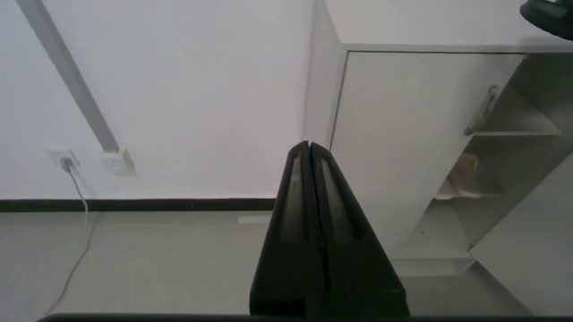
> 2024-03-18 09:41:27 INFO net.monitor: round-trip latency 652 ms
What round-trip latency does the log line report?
The log line reports a round-trip latency of 652 ms.
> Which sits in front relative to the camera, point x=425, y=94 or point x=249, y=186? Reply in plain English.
Looking at point x=425, y=94 and point x=249, y=186, what sits nearer the lens is point x=425, y=94.
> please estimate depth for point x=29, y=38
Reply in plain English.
Relative to the camera, point x=29, y=38 sits at a depth of 59.9 cm.
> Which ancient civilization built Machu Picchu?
The Inca
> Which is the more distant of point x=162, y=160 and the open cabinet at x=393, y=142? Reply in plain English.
Between the open cabinet at x=393, y=142 and point x=162, y=160, the one that lies farther from the camera is point x=162, y=160.
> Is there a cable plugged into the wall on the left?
Yes, a white cable is plugged into an outlet there.
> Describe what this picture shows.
A dark gripper points into a room with a pale floor, a white wall and a white cabinet standing open on the right.
